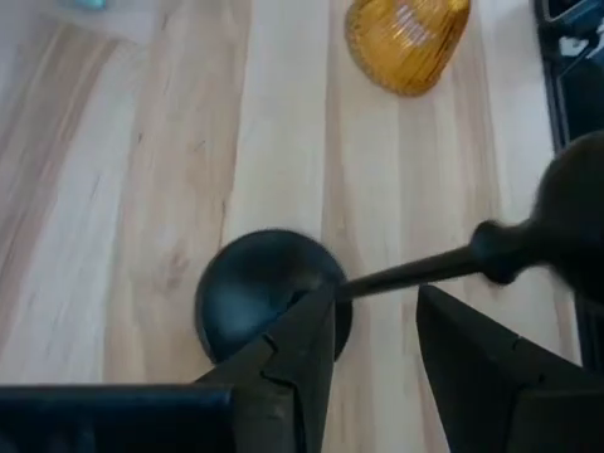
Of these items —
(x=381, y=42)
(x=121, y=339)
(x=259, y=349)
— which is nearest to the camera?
(x=259, y=349)

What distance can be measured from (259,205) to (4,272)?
0.310 ft

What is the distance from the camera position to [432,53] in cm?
21.1

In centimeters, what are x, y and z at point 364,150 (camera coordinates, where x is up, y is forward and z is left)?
(4.1, 21.6, -3.4)

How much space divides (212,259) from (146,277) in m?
0.025

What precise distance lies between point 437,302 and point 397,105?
16.9cm

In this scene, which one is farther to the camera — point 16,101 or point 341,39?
point 341,39

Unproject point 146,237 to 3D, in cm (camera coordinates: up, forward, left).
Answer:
(-0.4, 16.6, 6.1)

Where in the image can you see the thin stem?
(407, 272)

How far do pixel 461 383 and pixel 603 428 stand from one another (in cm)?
3.7

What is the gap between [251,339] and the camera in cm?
15.9

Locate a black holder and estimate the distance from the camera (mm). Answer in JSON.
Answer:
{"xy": [264, 300], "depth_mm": 165}

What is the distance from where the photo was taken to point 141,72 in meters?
0.181

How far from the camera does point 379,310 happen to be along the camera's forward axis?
19.7cm

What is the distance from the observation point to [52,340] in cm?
14.7

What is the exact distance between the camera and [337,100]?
21.7 cm

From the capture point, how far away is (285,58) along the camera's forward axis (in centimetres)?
21.0

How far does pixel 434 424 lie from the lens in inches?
7.63
